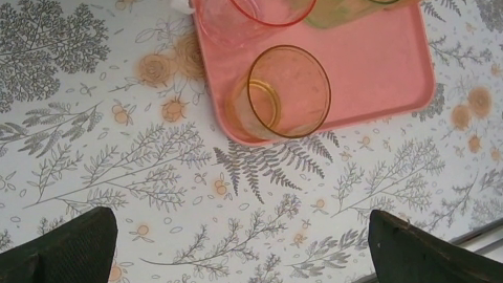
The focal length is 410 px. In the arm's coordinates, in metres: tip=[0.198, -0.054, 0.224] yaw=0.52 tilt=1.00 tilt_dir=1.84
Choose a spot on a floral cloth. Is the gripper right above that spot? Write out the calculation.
Floral cloth: pixel (58, 102)
Where the gripper would land: (151, 207)
Offset right in the image ≈ -0.077 m
Offset up in the image ≈ 0.085 m
Image right, in the arm's axes = (cos(yaw), sin(yaw)) = (cos(0.52), sin(0.52)) = (0.868, 0.497)
Image up, in the arm's axes = (-sin(yaw), cos(yaw)) = (-0.497, 0.868)
Move = offset right × image right + offset up × image up = -0.077 × (0.868, 0.497) + 0.085 × (-0.497, 0.868) = (-0.109, 0.036) m
New position = tip + move = (0.198, -0.054) + (-0.109, 0.036) = (0.089, -0.018) m
Length of the move = √((-0.109)² + 0.036²) = 0.115 m
Lined up (within 0.02 m)? 0.115 ≥ 0.02, so no
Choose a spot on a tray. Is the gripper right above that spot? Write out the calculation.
Tray: pixel (374, 57)
Where the gripper would land: (151, 207)
Offset right in the image ≈ 0.238 m
Offset up in the image ≈ 0.162 m
Image right, in the arm's axes = (cos(yaw), sin(yaw)) = (cos(0.52), sin(0.52)) = (0.868, 0.497)
Image up, in the arm's axes = (-sin(yaw), cos(yaw)) = (-0.497, 0.868)
Move = offset right × image right + offset up × image up = 0.238 × (0.868, 0.497) + 0.162 × (-0.497, 0.868) = (0.126, 0.259) m
New position = tip + move = (0.198, -0.054) + (0.126, 0.259) = (0.324, 0.205) m
Length of the move = √(0.126² + 0.259²) = 0.288 m
Lined up (within 0.02 m)? 0.288 ≥ 0.02, so no
